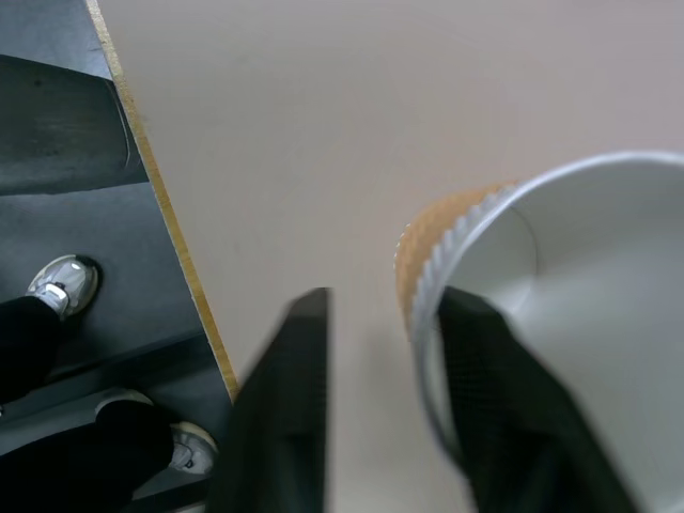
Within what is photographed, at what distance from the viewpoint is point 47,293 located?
0.728 meters

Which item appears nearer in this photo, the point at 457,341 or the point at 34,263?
the point at 457,341

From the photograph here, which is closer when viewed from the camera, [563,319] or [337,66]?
[563,319]

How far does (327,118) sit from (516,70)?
3.02 inches

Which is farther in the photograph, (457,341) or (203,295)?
(203,295)

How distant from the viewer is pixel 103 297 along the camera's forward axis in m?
0.839

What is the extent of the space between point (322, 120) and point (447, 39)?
0.188 ft

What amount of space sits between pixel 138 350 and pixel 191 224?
805mm

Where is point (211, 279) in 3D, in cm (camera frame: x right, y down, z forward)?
(-5.0, 0.9, 16.9)

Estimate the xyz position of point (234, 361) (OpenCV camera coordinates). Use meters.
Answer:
(-0.042, 0.044, 0.175)

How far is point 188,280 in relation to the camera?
6.66 inches

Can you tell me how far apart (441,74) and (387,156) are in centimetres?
3.8

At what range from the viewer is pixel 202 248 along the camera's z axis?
0.167 m

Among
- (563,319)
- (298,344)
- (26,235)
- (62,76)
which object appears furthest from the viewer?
(26,235)

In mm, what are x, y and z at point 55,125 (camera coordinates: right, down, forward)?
(-176, -83, 262)

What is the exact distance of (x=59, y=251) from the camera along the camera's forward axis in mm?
812

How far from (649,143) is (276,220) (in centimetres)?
15.7

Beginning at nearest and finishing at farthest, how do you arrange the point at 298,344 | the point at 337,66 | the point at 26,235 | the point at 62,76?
the point at 298,344 → the point at 337,66 → the point at 62,76 → the point at 26,235

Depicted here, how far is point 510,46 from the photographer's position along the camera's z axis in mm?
163

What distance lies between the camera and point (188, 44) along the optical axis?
154 millimetres

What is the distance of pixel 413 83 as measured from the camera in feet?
0.537

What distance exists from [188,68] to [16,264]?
34.29 inches

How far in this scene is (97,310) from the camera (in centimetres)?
84.3
